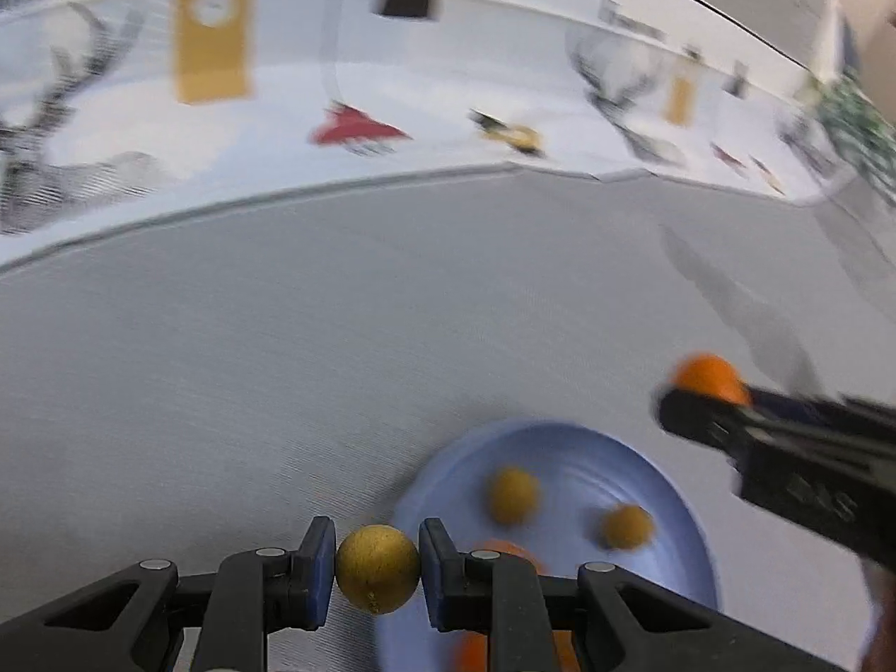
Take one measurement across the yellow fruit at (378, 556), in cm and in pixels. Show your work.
True span ≈ 2.5 cm
Endpoints: (378, 524), (378, 615)
Apparent span = 615 − 524 = 91 px
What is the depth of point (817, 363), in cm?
43.3
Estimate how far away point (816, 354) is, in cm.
44.0
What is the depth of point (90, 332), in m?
0.25
